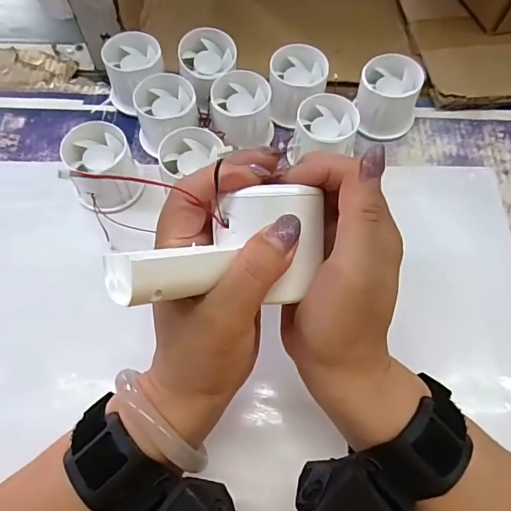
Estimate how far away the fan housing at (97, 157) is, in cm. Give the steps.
Edges: (81, 123), (120, 210)
True size ≈ 7.7 cm
Size in the image = √((120 − 81)² + (210 − 123)²) = 95 px
Focal length ≈ 440 px
Depth = focal length × true size ÷ size in the image = 440 × 7.7 ÷ 95 = 35.7 cm
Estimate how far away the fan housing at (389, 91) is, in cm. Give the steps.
Edges: (388, 53), (388, 140)
True size ≈ 7.9 cm
Size in the image = 140 − 53 = 87 px
Depth = focal length × true size ÷ size in the image = 440 × 7.9 ÷ 87 = 40.0 cm
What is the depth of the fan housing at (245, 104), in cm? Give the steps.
Edges: (240, 69), (240, 149)
True size ≈ 6.9 cm
Size in the image = 149 − 69 = 80 px
Depth = focal length × true size ÷ size in the image = 440 × 6.9 ÷ 80 = 38.0 cm
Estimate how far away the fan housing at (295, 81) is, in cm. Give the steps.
Edges: (293, 43), (293, 128)
True size ≈ 7.7 cm
Size in the image = 128 − 43 = 85 px
Depth = focal length × true size ÷ size in the image = 440 × 7.7 ÷ 85 = 39.9 cm
